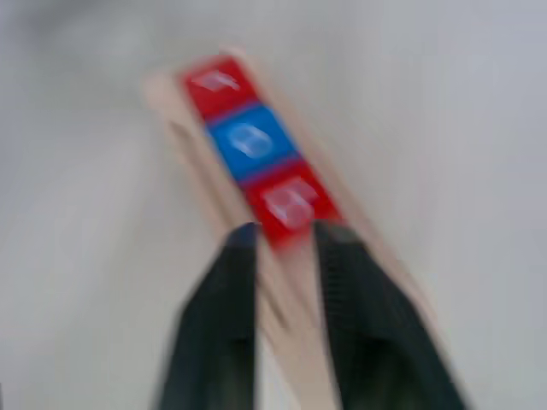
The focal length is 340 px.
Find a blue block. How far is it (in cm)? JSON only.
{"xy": [253, 143], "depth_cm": 15.1}
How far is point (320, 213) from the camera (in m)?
0.125
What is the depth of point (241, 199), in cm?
14.3
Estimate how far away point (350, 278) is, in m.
0.070
